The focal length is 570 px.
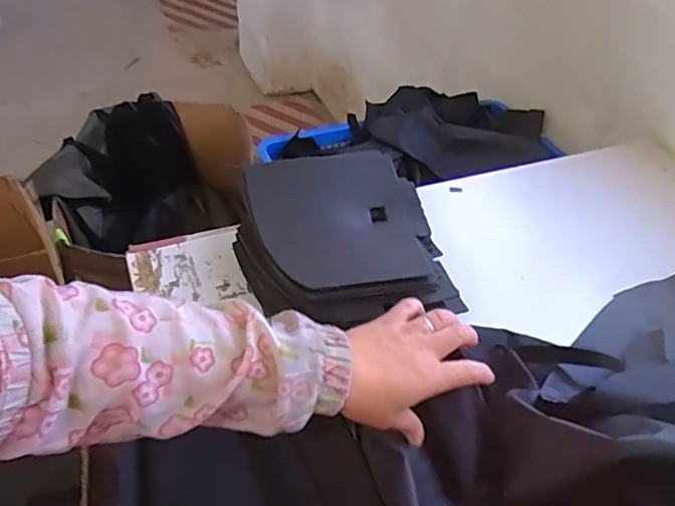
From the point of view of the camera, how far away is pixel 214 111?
1.39 m

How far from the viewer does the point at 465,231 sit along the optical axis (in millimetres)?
780

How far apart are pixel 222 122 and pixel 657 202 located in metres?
0.97

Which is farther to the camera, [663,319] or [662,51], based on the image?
[662,51]

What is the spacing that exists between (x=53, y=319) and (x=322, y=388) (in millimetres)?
178

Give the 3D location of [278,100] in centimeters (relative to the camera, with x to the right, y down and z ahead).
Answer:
(-23.5, -60.8, 228.0)

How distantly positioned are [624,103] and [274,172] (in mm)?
732

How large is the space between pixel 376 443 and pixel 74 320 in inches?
10.78

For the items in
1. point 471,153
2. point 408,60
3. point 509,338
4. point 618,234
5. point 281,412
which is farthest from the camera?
point 408,60

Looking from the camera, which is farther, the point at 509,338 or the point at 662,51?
the point at 662,51

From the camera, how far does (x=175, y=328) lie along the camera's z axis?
1.224ft

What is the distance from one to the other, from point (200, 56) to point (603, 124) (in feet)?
6.28

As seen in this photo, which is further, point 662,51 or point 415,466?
point 662,51

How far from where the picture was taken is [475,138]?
3.632ft

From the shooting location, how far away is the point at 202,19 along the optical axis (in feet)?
8.82

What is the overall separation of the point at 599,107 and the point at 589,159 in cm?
26.2

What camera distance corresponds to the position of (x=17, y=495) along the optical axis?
0.79 m

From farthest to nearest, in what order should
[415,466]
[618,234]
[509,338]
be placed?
[618,234]
[509,338]
[415,466]

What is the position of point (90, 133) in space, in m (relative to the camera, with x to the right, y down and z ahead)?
(-0.550, -0.268, 1.273)

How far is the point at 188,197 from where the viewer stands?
1.47 m

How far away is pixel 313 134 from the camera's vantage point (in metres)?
1.13

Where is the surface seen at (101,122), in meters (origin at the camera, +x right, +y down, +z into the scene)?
(-0.528, -0.291, 1.278)

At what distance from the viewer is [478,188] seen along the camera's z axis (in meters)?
0.84
